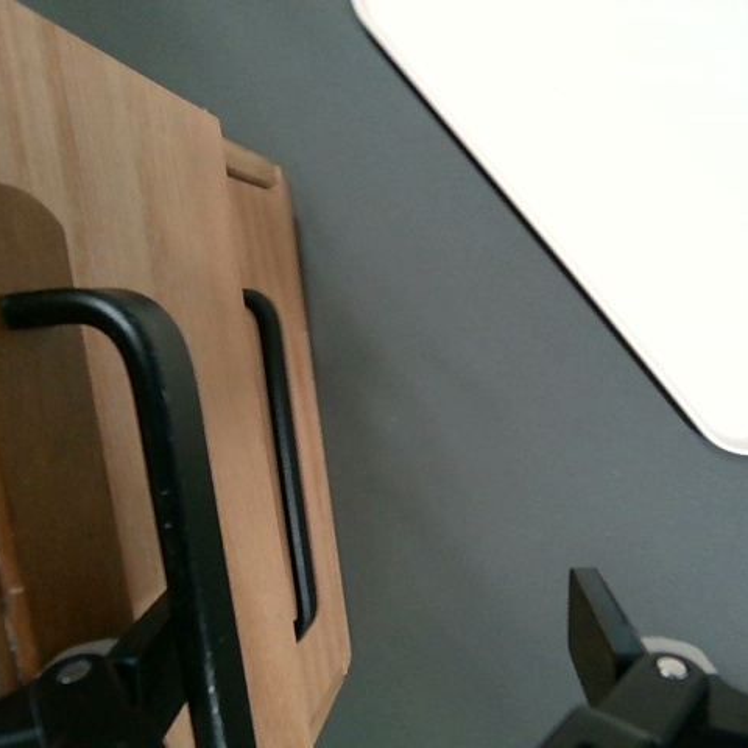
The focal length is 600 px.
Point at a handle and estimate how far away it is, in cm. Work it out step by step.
Location: (271, 343)
Edge pixels: (259, 292), (310, 623)
Span in the image = sqrt((310 - 259)^2 + (623 - 292)^2) = 335 px
Real span ≈ 15.5 cm
Distance = focal length * real span / span in the image = 600 * 15.5 / 335 = 27.8 cm
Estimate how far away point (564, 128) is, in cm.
35.0
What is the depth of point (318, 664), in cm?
36.3
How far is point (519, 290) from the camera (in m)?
0.371
